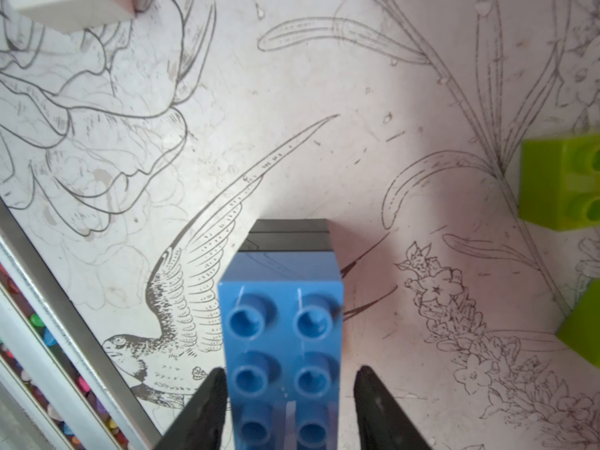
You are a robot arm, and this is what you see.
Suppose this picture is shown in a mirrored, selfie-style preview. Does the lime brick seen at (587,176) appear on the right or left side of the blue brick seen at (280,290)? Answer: left
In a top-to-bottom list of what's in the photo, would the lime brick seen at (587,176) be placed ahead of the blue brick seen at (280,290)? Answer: yes
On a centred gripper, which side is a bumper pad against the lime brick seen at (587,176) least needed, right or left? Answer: left
